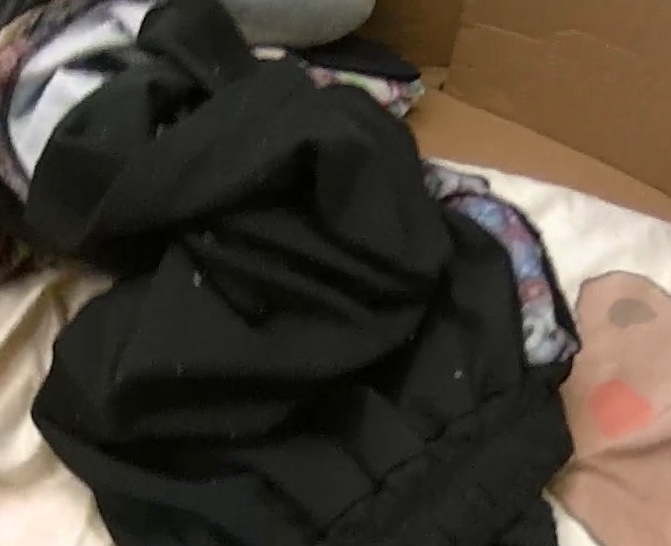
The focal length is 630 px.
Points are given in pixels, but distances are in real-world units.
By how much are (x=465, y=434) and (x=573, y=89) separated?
40.4 cm

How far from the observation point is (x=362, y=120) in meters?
0.271

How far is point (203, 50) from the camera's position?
281 mm

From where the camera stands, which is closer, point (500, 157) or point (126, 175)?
point (126, 175)

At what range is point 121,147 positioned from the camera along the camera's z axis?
0.243 m

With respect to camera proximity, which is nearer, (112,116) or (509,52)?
(112,116)

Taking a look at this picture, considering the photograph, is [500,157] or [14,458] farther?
[500,157]

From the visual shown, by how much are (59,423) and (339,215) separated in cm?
13.5

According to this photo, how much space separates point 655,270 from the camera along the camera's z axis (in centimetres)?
40.6

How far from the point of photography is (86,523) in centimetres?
23.7

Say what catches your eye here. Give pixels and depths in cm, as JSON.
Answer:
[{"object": "black garment", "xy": [309, 352], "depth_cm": 22.9}]

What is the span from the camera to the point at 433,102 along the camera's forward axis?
60.5 centimetres

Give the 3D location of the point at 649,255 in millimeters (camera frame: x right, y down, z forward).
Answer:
(224, -21, 419)

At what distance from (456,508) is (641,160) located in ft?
1.396

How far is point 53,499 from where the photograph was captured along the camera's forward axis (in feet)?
0.803

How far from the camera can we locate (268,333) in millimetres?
230

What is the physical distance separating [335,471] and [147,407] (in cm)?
7.4

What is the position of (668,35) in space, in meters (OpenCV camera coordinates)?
(0.265, -0.215, 0.451)
